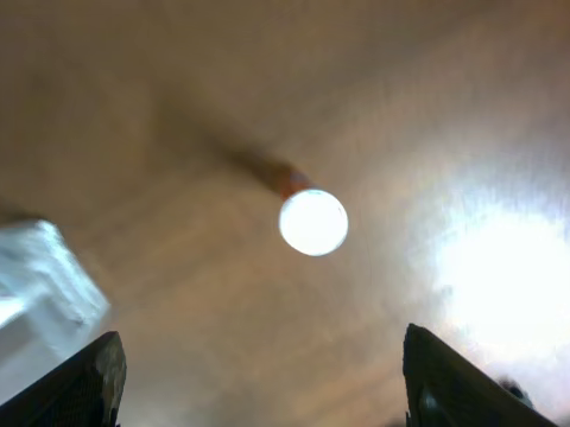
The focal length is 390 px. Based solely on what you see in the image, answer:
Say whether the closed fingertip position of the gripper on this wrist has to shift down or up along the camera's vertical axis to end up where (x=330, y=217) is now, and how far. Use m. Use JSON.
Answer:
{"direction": "up", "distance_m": 0.032}

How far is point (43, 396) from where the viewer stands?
6.1 centimetres

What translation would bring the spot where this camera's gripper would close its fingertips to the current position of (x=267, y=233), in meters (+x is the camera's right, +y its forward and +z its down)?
(-0.007, 0.257, -0.017)

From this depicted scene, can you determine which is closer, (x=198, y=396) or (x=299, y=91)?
(x=299, y=91)

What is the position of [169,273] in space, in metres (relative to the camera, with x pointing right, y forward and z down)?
(-0.109, 0.353, 0.056)

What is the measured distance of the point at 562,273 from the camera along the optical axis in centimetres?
37.6

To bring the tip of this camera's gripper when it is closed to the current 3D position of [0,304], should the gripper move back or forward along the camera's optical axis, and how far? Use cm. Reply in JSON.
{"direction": "forward", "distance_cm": 16.0}

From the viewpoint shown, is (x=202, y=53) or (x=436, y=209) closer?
(x=202, y=53)

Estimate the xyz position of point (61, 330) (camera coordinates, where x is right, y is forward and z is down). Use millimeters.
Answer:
(-162, 263, 85)

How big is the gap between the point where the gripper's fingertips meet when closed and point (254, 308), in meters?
0.28

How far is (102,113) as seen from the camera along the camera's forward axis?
32.1 cm

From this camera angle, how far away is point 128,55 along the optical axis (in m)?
0.31

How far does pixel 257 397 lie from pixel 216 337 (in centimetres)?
7.7

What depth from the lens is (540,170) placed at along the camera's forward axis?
35.5 cm

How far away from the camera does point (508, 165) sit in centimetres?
35.2

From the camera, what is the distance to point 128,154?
0.33 metres

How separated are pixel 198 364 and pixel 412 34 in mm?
355

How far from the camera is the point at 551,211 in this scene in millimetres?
363

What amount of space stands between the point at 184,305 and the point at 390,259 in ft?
0.65

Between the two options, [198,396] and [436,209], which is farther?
[198,396]

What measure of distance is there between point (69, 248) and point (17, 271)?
8.5 cm

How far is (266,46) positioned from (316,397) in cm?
33.4

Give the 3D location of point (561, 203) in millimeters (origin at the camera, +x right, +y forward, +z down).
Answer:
(242, 362, -9)

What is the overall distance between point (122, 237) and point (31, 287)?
9.5cm

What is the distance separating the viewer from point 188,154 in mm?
333
